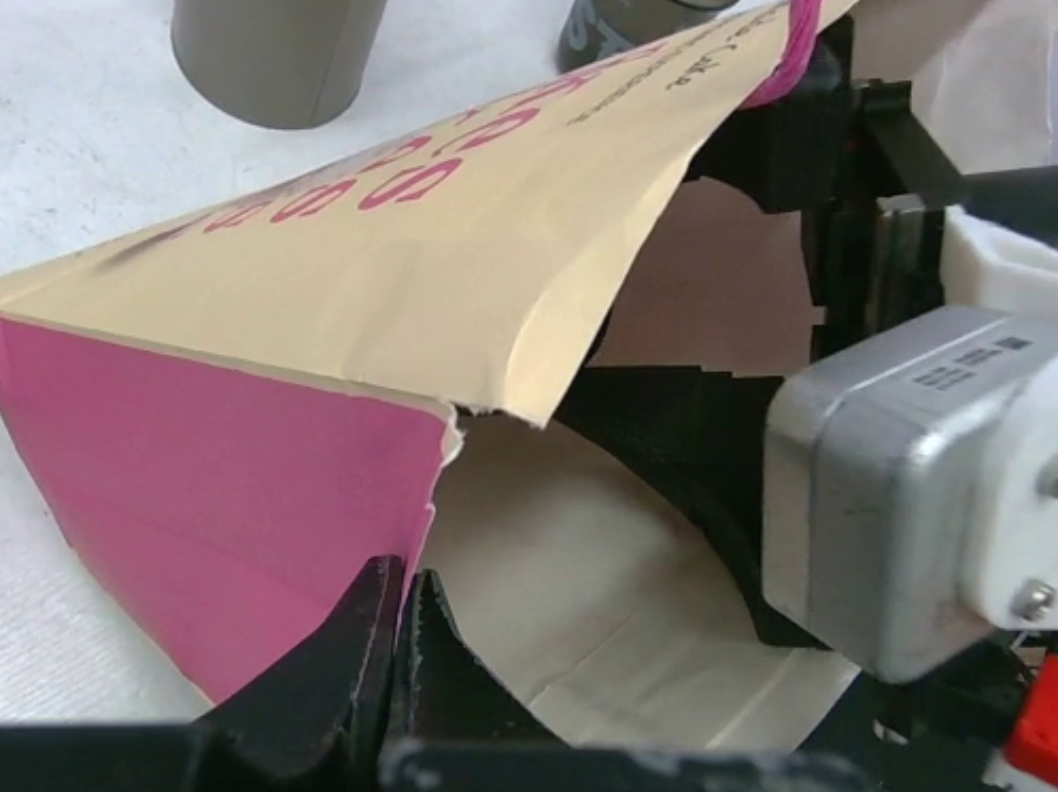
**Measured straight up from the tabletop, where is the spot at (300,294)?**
9.8 inches

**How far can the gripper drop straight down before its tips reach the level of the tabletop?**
9.1 inches

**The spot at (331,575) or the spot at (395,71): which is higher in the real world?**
the spot at (331,575)

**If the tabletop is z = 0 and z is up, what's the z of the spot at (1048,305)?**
11.9 inches

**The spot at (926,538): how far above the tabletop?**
11.7 inches

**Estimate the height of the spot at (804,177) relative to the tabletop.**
10.9 inches

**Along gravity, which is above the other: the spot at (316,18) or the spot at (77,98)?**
the spot at (316,18)

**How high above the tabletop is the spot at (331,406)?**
10.1 inches

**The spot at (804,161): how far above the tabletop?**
11.0 inches

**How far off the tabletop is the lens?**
14.6 inches

